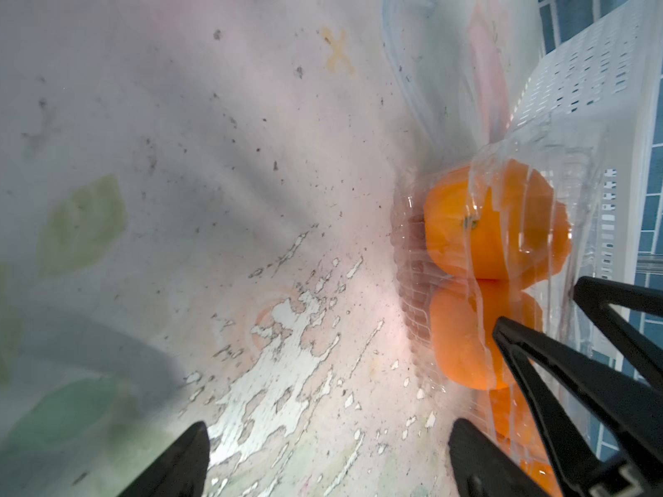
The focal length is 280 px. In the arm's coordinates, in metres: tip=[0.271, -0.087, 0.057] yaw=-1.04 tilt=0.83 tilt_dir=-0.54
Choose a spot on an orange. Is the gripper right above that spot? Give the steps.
Orange: pixel (470, 361)
Going straight down, the gripper lands at: (257, 372)
Error right in the image ≈ 0.111 m
Error up in the image ≈ -0.012 m (as if seen from straight overhead; perspective puts the point's pixel above the landing spot)
Image right, in the arm's axes = (cos(yaw), sin(yaw)) = (cos(-1.04), sin(-1.04)) = (0.506, -0.862)
Image up, in the arm's axes = (-sin(yaw), cos(yaw)) = (0.862, 0.506)
Move = error right * image right + error up * image up = 0.111 * (0.506, -0.862) + (-0.012) * (0.862, 0.506) = (0.046, -0.102) m
Target = tip + move = (0.271, -0.087) + (0.046, -0.102) = (0.317, -0.189) m
Distance to move = sqrt(0.046^2 + (-0.102)^2) = 0.112 m
Lined up (within 0.02 m)? 0.112 >= 0.02, so no
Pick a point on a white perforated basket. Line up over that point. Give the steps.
White perforated basket: pixel (597, 80)
Going straight down, the gripper lands at: (257, 372)
Error right in the image ≈ 0.310 m
Error up in the image ≈ 0.192 m
Image right, in the arm's axes = (cos(yaw), sin(yaw)) = (cos(-1.04), sin(-1.04)) = (0.506, -0.862)
Image up, in the arm's axes = (-sin(yaw), cos(yaw)) = (0.862, 0.506)
Move = error right * image right + error up * image up = 0.310 * (0.506, -0.862) + 0.192 * (0.862, 0.506) = (0.322, -0.170) m
Target = tip + move = (0.271, -0.087) + (0.322, -0.170) = (0.593, -0.257) m
Distance to move = sqrt(0.322^2 + (-0.170)^2) = 0.364 m
Lined up to begin with (within 0.02 m)? 0.364 >= 0.02, so no
